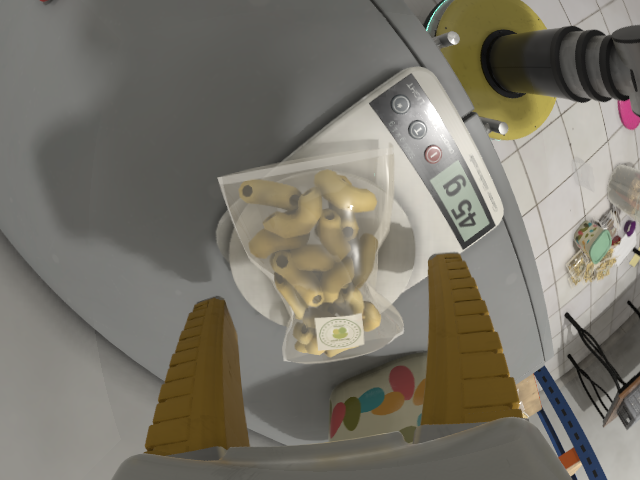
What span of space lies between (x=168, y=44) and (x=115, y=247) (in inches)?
6.60

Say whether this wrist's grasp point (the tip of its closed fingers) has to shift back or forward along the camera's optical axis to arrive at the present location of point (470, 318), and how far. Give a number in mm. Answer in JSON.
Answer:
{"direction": "back", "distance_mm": 79}

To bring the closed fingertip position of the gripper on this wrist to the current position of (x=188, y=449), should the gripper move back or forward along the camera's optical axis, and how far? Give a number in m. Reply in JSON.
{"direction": "back", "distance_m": 0.110}

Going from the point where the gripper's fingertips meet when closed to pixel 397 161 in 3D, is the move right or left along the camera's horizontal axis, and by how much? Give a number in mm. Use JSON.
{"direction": "right", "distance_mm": 41}

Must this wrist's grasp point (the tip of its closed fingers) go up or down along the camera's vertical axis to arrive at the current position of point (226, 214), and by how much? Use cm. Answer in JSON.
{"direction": "up", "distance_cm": 5.0}

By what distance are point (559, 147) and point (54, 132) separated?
152.4 centimetres

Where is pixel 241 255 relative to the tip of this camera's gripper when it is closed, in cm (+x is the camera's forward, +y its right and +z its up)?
(1.5, -5.4, 2.4)

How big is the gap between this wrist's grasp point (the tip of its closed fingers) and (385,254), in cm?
4.8

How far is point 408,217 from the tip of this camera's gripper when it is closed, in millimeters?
73

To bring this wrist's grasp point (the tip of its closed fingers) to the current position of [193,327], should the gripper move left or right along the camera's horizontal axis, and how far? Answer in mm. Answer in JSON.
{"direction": "left", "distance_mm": 64}

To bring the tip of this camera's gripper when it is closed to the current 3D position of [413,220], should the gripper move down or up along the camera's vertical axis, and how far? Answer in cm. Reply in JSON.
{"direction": "up", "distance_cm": 4.6}

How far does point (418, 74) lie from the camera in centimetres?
14.1

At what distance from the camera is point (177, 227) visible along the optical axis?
20.5cm

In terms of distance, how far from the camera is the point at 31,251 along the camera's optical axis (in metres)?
0.21

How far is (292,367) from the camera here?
283mm

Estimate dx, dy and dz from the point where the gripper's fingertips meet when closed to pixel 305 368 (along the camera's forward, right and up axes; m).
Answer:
(0.120, -0.020, -0.099)

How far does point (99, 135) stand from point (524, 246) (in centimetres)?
36.8

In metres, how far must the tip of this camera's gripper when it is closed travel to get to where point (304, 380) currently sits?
0.18

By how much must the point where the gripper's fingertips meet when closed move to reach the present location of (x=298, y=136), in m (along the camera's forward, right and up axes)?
(0.014, -0.018, 0.099)

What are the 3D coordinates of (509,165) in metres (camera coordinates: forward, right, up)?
(0.992, 0.763, 0.300)
